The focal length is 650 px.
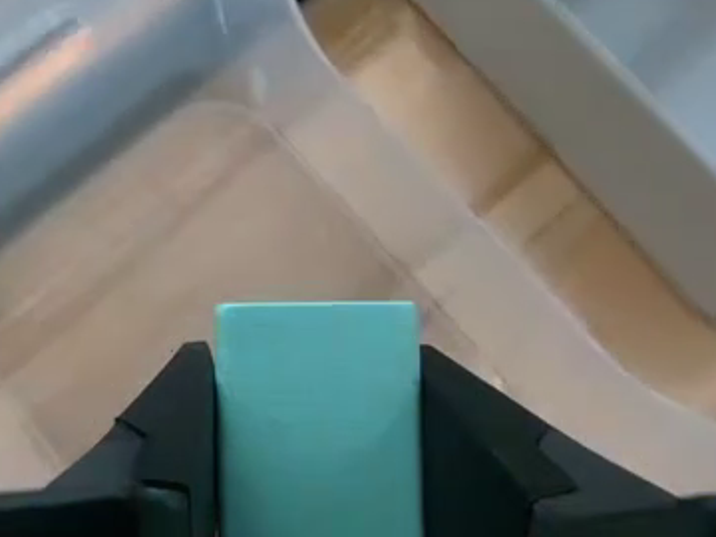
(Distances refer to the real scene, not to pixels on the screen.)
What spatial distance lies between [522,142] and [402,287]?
0.06 m

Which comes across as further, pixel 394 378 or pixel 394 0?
pixel 394 0

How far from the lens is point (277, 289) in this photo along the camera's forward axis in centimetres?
19.7

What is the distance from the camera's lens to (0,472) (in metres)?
0.18

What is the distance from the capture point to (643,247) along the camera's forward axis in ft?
0.68

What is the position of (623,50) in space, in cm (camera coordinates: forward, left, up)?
(21.7, -8.3, 6.9)

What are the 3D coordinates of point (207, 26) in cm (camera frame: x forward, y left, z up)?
(17.3, 4.1, 6.6)

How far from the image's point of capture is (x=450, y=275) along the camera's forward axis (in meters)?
0.20

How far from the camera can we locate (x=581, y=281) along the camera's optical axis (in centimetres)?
20.9

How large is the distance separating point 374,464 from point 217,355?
0.086 ft

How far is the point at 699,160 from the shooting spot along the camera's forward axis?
0.523ft

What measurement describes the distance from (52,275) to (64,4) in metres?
0.09

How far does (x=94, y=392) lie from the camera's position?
18.6cm

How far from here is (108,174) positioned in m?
0.20

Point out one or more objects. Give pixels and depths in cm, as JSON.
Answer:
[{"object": "light blue block", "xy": [315, 426], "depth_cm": 8.7}]

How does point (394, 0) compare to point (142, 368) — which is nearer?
point (142, 368)
